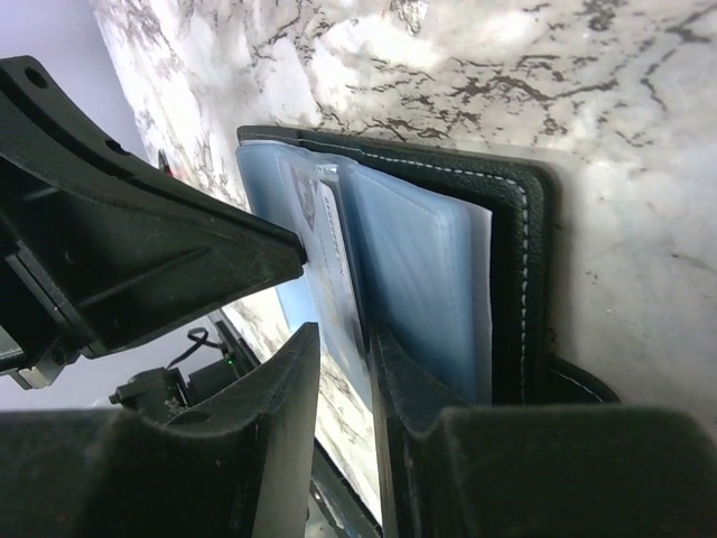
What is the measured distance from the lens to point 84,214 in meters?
0.148

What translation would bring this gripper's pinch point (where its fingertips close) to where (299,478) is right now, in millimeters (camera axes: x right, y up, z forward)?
(-8, -28, -48)

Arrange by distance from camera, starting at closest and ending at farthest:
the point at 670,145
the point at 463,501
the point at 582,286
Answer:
the point at 463,501 < the point at 670,145 < the point at 582,286

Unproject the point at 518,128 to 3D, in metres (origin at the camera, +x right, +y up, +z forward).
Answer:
(0.028, 0.026, 0.079)

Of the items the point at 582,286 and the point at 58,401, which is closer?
the point at 582,286

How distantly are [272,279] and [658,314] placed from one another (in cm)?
13.3

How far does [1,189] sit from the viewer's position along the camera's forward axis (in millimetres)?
134

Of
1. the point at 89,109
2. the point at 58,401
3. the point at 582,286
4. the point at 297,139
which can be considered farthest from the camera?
the point at 58,401

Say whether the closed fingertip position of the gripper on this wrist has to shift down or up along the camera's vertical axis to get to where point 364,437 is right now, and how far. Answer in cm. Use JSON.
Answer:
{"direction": "down", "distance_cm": 6.9}

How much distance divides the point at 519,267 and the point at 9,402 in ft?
2.852

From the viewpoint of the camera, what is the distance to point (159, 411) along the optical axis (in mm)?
467

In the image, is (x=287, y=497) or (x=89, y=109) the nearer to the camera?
(x=287, y=497)

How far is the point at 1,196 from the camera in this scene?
0.133m

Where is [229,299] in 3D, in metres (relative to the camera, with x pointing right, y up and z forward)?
(-0.052, -0.011, 0.173)

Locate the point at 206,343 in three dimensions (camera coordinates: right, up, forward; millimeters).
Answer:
(-210, -98, 595)

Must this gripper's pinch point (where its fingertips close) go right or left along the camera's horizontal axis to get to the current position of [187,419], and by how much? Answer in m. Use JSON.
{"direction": "left", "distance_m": 0.021}

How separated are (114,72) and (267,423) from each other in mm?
695

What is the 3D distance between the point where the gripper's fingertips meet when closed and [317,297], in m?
0.034

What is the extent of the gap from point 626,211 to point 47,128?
0.173 meters

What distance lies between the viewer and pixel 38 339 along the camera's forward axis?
0.151m

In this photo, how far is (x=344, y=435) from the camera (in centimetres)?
26.9

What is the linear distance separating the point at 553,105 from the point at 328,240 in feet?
0.274

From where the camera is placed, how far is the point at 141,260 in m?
0.160

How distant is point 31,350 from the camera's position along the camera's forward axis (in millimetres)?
148

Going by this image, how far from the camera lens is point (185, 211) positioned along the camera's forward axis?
0.157m

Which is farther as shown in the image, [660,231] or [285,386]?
[285,386]

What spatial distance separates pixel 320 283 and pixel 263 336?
221mm
